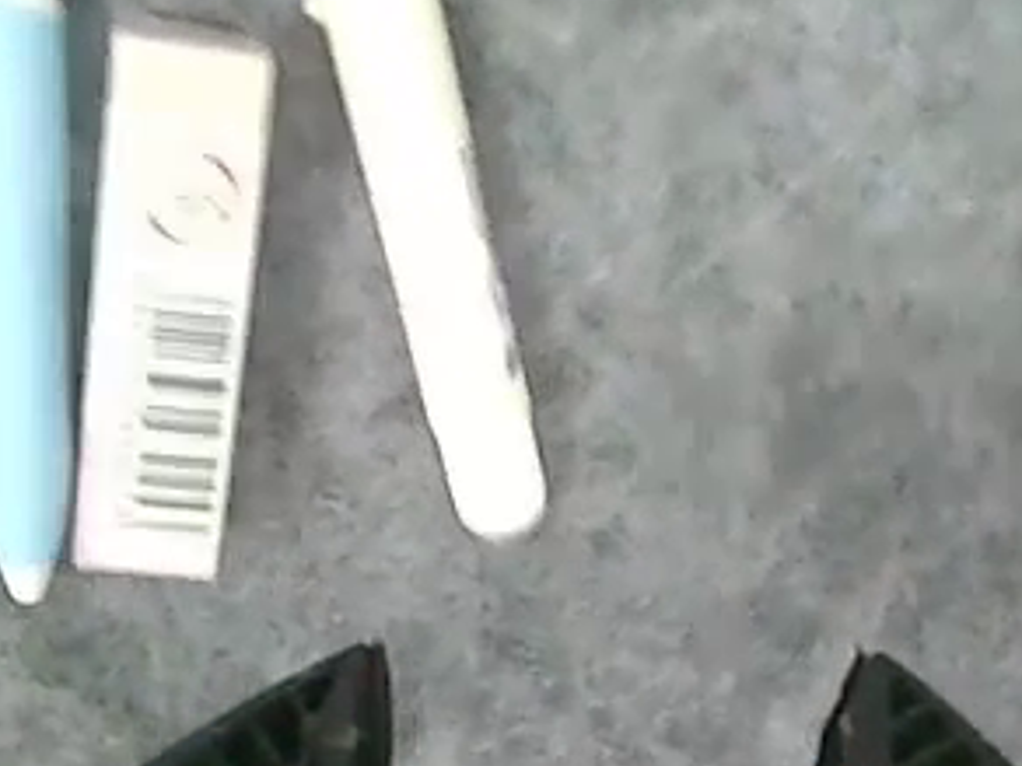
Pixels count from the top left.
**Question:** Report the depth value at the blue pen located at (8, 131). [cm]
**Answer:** 16.6 cm

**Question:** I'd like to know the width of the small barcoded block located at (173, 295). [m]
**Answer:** 0.016 m

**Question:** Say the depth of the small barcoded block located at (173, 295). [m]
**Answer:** 0.168 m

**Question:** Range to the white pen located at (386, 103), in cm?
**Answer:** 16.8 cm

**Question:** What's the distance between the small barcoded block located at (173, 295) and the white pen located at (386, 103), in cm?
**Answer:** 3.1 cm

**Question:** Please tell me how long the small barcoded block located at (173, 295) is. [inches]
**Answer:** 2.4 in

